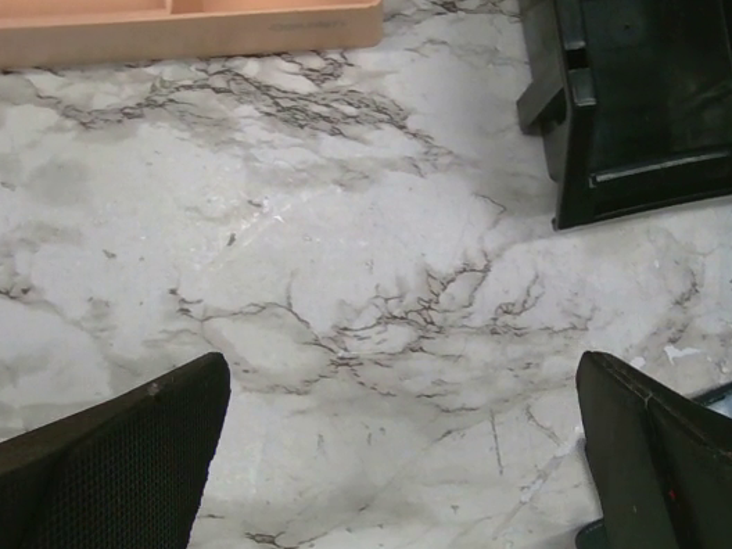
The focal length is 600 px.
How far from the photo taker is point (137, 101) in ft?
0.948

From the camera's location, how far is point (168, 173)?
0.946 feet

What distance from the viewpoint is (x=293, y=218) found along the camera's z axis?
0.286 meters

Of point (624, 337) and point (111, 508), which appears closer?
point (111, 508)

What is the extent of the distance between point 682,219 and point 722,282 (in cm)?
3.7

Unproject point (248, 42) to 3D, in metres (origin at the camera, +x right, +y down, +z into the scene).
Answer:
(-0.050, -0.102, 0.273)

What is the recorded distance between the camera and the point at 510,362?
281mm

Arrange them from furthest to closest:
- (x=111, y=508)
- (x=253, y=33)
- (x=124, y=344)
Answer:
1. (x=124, y=344)
2. (x=253, y=33)
3. (x=111, y=508)

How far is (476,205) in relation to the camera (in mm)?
282

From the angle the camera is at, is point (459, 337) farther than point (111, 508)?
Yes

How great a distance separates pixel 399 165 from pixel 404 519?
16.8 cm

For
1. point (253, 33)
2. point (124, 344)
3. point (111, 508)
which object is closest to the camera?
point (111, 508)

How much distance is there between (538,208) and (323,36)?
12.5cm

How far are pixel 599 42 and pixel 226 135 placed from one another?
7.13 inches

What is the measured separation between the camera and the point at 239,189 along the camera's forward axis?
0.287 meters

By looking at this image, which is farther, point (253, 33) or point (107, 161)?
point (107, 161)

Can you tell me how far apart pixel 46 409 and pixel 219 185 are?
13.0cm

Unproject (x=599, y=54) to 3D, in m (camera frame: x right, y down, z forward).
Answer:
(0.112, -0.105, 0.278)

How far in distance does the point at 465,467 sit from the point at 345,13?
210 mm

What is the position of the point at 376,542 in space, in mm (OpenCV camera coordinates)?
(5, 128, 284)

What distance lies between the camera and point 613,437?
0.385ft

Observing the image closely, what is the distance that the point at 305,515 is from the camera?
0.286 m

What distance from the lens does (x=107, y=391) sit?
290mm
